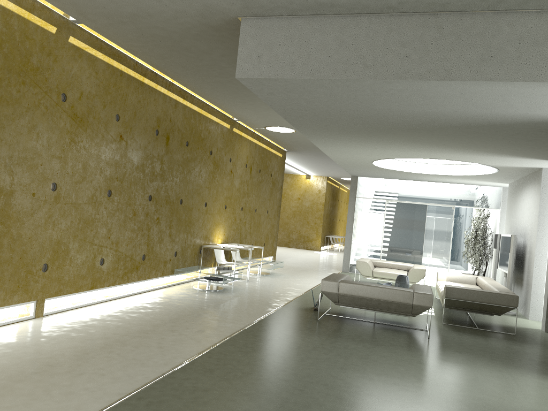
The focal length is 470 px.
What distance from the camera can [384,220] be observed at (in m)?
13.0

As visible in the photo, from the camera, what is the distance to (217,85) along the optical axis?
7372 mm

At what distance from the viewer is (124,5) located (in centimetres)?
470

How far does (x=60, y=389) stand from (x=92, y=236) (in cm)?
285

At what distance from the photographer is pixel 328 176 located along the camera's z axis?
67.9 feet

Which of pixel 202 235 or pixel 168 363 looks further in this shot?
pixel 202 235

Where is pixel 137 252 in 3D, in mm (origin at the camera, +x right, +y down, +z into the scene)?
(-2009, 688, 6973)

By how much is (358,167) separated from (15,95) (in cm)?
790

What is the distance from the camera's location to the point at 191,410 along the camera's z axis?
3242mm

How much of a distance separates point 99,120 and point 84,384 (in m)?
3.46

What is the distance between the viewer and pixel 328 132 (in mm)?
7164

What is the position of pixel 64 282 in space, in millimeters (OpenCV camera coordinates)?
(-2455, 900, 5561)

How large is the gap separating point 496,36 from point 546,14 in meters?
0.41

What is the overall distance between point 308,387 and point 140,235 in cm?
398

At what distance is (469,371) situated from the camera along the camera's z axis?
15.8 feet

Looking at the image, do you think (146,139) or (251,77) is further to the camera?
(146,139)

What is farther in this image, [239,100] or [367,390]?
[239,100]

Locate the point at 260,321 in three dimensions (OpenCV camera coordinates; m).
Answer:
(-0.17, 1.50, 6.11)

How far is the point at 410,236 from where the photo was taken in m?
12.8

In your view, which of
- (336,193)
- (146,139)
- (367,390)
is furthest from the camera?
(336,193)

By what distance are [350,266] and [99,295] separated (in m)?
8.29

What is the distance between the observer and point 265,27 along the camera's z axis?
4635 millimetres

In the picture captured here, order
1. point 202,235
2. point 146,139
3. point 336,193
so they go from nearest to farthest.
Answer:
1. point 146,139
2. point 202,235
3. point 336,193
